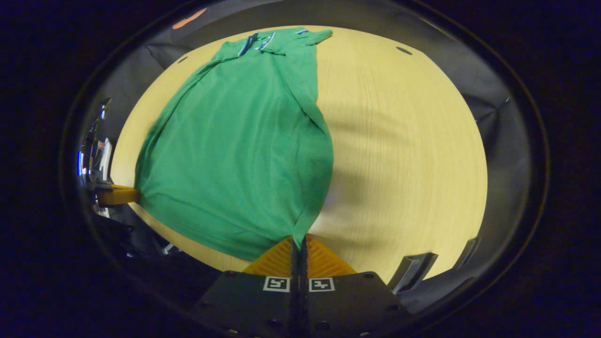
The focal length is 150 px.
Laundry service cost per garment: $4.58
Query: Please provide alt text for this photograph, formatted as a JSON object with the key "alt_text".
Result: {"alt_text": "A wrist-camera view of a gripper holding the edge of a green garment spread on a light wooden table."}
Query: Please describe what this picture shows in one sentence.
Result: The picture shows a fisheye view of a green garment lying on a light wooden tabletop, with a gripper with orange fingers at its lower edge.
Query: The spot at pixel (215, 236) — depth? Roughly is fine. Tell me briefly.
Result: Depth: 14 cm.
Query: Need depth of the spot at pixel (375, 169) from the camera. Roughly is fine. Tell me briefly.
Result: The depth is 14 cm.
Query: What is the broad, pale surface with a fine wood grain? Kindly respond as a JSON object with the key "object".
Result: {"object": "table"}
Query: Checking: how far is the table at pixel (404, 155) from my camera right now? Roughly is fine. Tell me briefly.
Result: The table at pixel (404, 155) sits about 14 cm away.
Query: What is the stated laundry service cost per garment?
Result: $4.58 per garment
